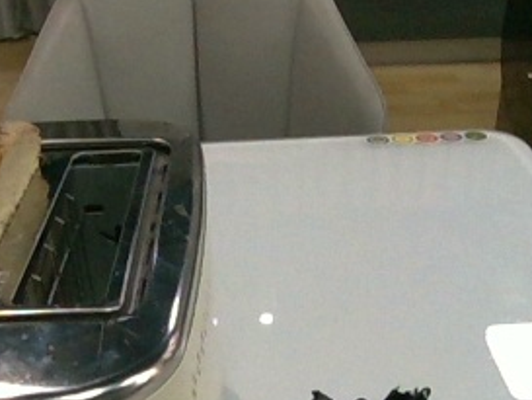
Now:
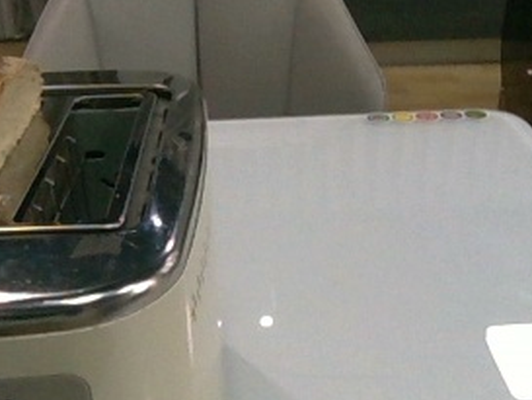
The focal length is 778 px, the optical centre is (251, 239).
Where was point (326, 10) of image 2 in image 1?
[325, 27]
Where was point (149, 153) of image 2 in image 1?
[148, 218]
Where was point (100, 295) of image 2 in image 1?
[101, 390]
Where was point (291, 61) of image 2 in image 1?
[290, 78]
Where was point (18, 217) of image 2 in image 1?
[17, 297]
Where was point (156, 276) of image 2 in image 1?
[158, 363]
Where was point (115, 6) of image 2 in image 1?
[114, 23]
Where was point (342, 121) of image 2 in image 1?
[341, 143]
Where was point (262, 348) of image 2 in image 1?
[262, 389]
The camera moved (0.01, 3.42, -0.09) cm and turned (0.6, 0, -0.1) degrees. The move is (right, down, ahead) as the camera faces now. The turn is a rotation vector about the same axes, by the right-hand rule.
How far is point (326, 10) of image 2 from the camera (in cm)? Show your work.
Same point in image 1: (325, 27)
Lens distortion: small
Without the rotation = (325, 27) rotated by (-0.6, 0, 0.1) degrees = (325, 36)
Disparity in y = 36 - 10 = 26 px
Pixels from centre = 36 - 239 = -203 px
Depth = (focal length * move down - pixels from centre * move ahead) / disparity = (778 * 3.42 - (-203) * (-0.09)) / 26 = (2660.76 - 18.27) / 26 = 2642.49 / 26 = 101.6 cm
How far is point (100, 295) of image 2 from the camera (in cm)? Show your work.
Same point in image 1: (101, 390)
Lens distortion: small
Without the rotation = (101, 390) rotated by (-0.6, 0, 0.1) degrees = (100, 398)
Disparity in y = 398 - 295 = 103 px
Pixels from centre = 398 - 239 = 159 px
Depth = (focal length * move down - pixels from centre * move ahead) / disparity = (778 * 3.42 - 159 * (-0.09)) / 103 = (2660.76 - (-14.31)) / 103 = 2675.07 / 103 = 26.0 cm
